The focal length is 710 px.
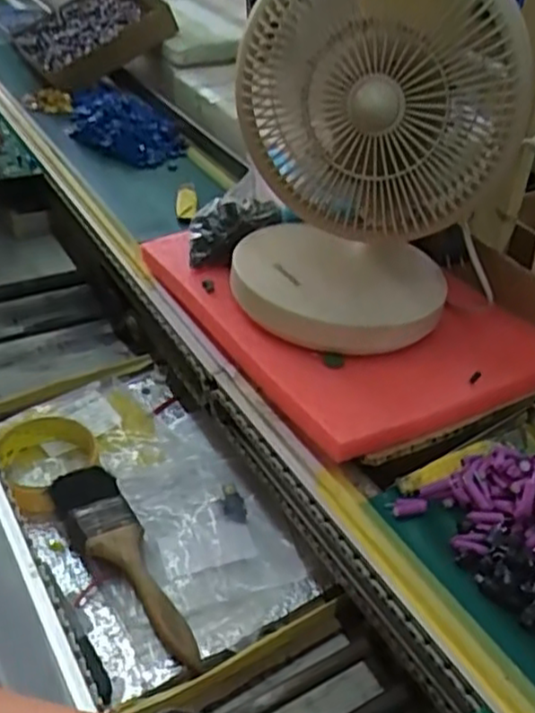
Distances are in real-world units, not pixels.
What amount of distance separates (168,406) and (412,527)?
32.1 centimetres

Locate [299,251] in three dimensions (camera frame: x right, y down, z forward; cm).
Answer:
(2.9, -9.3, 64.1)

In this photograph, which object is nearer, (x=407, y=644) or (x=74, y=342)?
(x=407, y=644)

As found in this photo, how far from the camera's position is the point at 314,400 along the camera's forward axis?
1.803ft

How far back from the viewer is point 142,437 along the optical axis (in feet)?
2.227

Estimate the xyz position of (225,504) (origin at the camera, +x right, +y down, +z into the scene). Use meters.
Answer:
(-0.036, 0.128, 0.613)

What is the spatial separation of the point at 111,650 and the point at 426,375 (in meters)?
0.320

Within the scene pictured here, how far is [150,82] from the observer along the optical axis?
4.056ft

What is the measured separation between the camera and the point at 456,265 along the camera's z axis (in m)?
0.685

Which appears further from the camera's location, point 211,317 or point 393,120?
point 211,317

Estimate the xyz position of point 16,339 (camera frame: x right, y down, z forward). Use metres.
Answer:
(-0.271, -0.017, 0.799)

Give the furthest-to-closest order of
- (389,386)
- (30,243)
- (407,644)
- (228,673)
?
1. (30,243)
2. (389,386)
3. (228,673)
4. (407,644)

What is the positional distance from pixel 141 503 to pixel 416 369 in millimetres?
259

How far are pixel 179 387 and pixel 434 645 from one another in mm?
402

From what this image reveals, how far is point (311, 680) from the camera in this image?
1.595 ft

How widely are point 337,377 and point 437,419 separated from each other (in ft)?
0.291

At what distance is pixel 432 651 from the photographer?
43.1cm

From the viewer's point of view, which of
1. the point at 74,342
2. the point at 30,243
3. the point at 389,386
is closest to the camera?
the point at 389,386

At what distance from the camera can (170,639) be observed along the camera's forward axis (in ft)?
1.650

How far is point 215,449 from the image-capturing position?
2.199 ft

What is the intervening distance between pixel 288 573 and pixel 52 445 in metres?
0.255

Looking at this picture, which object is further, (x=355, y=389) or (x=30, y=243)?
(x=30, y=243)

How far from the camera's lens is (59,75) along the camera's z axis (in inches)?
44.53
